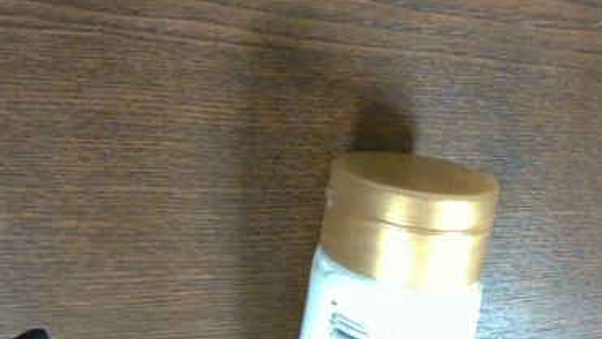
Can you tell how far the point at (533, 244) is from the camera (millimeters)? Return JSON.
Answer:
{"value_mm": 195}
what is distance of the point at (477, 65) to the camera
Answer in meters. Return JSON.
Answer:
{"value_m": 0.172}
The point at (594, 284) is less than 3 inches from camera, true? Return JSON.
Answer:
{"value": false}
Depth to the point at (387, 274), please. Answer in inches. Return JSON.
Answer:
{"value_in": 5.4}
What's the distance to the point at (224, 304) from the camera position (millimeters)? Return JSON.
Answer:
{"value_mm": 178}
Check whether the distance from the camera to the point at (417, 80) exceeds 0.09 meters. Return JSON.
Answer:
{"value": true}
